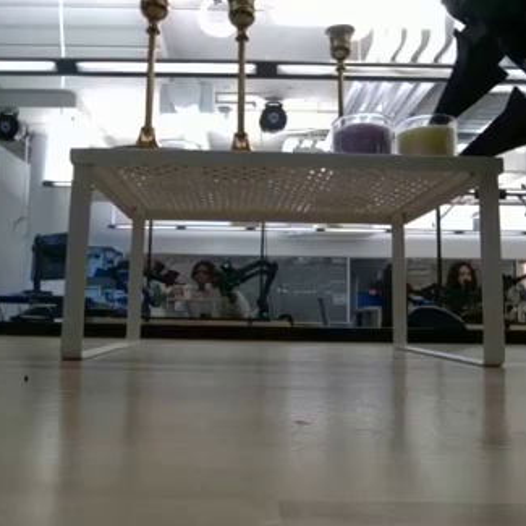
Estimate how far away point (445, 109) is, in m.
0.438
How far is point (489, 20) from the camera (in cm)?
33.7
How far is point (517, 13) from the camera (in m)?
0.319
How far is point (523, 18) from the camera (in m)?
0.321
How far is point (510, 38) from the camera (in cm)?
40.2
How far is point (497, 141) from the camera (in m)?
0.397
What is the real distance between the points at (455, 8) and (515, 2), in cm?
10.7
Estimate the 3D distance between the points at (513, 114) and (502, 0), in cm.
8.0
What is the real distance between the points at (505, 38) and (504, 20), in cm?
6.9
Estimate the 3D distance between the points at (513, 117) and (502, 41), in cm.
7.7
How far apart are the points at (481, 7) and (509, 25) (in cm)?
2.2
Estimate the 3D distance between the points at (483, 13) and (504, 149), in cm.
10.9
